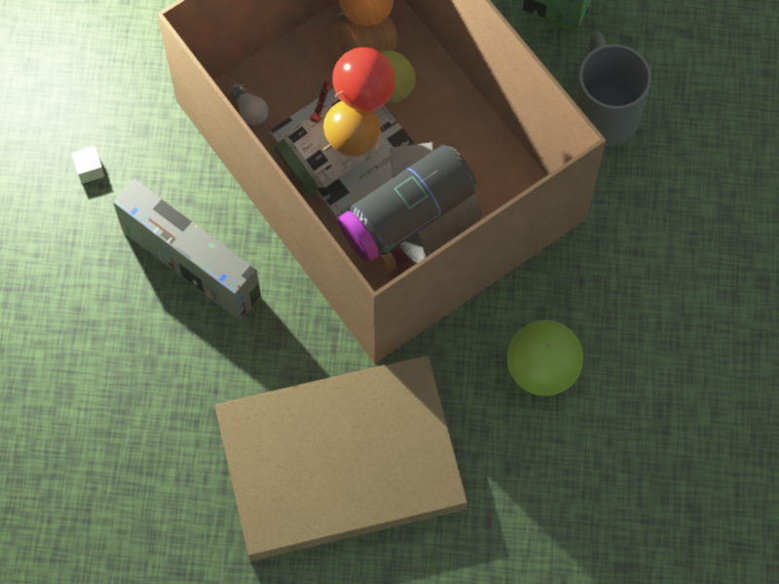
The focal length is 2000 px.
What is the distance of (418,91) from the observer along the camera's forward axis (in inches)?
92.75

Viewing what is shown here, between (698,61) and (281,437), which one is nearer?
(281,437)

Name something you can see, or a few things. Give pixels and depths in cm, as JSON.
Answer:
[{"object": "mug", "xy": [612, 89], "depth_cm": 235.7}, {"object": "box", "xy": [340, 457], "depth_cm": 217.5}]

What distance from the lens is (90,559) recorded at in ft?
7.105

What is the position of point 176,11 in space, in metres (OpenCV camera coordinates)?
(-0.230, -0.304, 2.162)

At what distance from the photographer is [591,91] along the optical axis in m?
2.356

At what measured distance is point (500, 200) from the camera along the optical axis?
2.308m

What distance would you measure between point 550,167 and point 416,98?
0.609ft

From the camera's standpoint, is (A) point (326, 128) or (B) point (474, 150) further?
(B) point (474, 150)

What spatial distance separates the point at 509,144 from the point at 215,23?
0.370 meters

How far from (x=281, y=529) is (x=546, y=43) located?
671 millimetres

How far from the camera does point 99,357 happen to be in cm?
224.5

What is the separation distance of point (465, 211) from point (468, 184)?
7.3cm

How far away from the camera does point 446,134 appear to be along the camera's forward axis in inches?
92.01

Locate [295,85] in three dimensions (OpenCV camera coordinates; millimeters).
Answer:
(-111, -244, 2358)

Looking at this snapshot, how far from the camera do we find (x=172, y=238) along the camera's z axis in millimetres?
2198

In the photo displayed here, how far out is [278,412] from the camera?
2.193m
